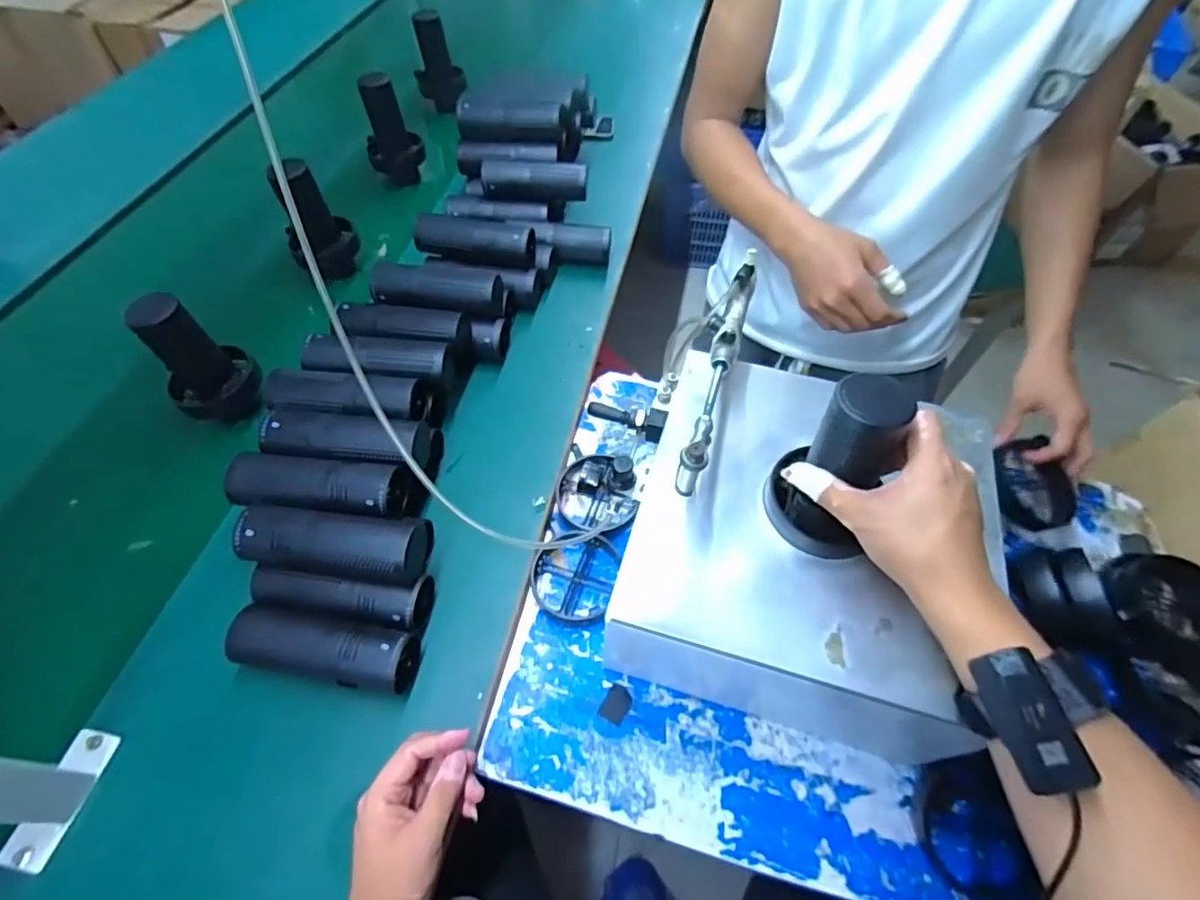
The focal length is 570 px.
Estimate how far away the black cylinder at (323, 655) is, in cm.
52.6
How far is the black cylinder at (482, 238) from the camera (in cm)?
80.4
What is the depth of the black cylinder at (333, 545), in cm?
52.7
